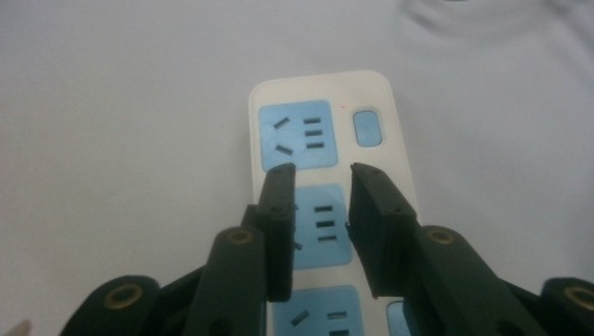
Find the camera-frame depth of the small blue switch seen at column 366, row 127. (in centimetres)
14.3cm
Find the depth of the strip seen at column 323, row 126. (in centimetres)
14.3cm
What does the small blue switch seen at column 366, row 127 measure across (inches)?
0.4in
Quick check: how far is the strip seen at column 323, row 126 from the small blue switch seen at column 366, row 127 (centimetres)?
2.0cm
